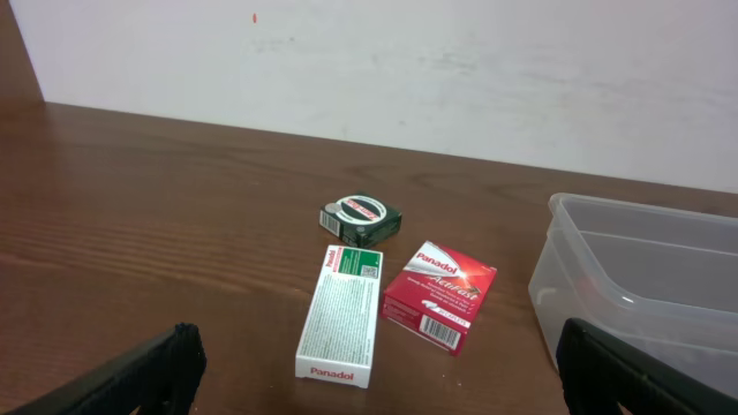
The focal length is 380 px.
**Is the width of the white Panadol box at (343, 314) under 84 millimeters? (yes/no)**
yes

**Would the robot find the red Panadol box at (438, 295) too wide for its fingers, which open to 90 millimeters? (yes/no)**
no

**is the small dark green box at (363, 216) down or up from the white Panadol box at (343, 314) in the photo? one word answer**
up

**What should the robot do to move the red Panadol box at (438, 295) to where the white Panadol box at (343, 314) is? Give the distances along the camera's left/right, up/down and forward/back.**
left: 75 millimeters, down: 9 millimeters and back: 22 millimeters

